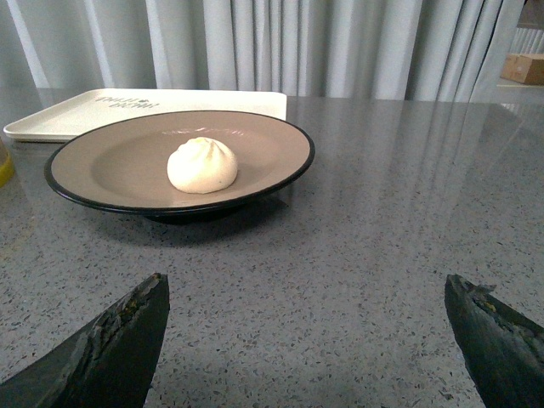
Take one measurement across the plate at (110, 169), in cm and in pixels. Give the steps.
Real size ≈ 20.9 cm
Opposite edges: (46, 176), (313, 150)
Size in pixels = √((313 - 46)² + (176 - 150)²) = 268 px
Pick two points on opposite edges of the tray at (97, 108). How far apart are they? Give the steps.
Real size ≈ 44.1 cm
Opposite edges: (14, 122), (284, 95)
Size in pixels = √((284 - 14)² + (122 - 95)²) = 271 px
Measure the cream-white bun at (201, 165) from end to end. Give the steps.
Real size ≈ 5.8 cm
Opposite edges: (167, 165), (237, 165)
Size in pixels = 237 - 167 = 70 px
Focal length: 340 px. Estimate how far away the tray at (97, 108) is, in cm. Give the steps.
Distance = focal length · real size / size in pixels = 340 · 44.1 / 271 = 55.3 cm
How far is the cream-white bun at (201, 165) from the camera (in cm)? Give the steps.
Distance = focal length · real size / size in pixels = 340 · 5.8 / 70 = 28.2 cm
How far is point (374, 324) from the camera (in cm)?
18.9
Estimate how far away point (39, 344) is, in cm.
17.8
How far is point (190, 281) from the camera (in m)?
0.22
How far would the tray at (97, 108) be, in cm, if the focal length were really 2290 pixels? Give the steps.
Distance = focal length · real size / size in pixels = 2290 · 44.1 / 271 = 372.7 cm
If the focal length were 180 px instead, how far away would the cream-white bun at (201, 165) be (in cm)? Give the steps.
Distance = focal length · real size / size in pixels = 180 · 5.8 / 70 = 14.9 cm
